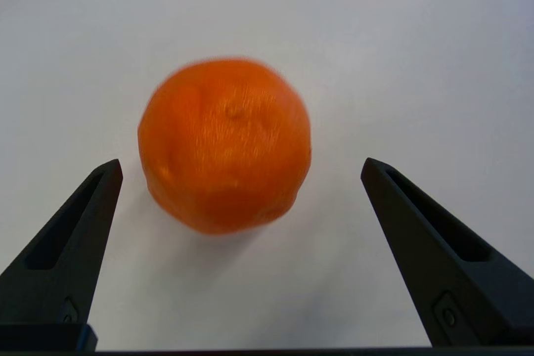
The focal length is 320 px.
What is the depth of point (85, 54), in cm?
19.5
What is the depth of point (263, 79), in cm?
11.8
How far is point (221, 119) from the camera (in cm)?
10.9
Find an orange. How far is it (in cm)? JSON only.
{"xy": [225, 151], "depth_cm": 10.8}
